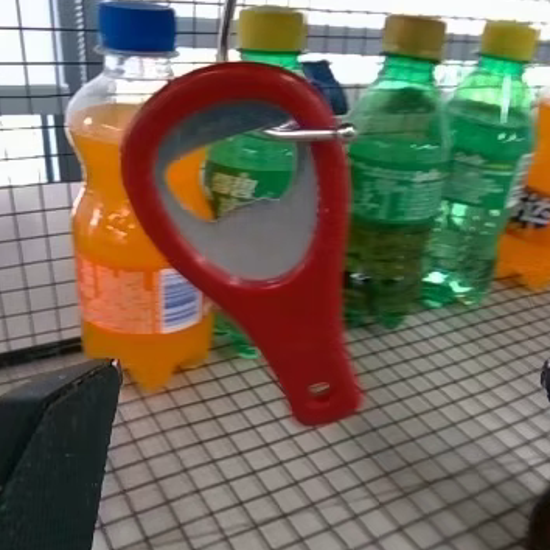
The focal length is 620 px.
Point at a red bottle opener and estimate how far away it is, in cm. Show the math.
Pixel: (268, 260)
Endpoints: (205, 69), (309, 425)
Size in pixels = √((309 - 205)² + (425 - 69)²) = 371 px
Physical size ≈ 9.3 cm
Distance = focal length · physical size / size in pixels = 620 · 9.3 / 371 = 15.5 cm
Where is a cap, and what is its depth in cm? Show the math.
Pixel: (132, 24)
Endpoints: (100, 26), (174, 26)
Size in pixels = 174 - 100 = 74 px
Physical size ≈ 2.7 cm
Distance = focal length · physical size / size in pixels = 620 · 2.7 / 74 = 22.6 cm
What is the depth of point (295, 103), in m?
0.131
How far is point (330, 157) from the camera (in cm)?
13.6
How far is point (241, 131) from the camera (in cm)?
14.3
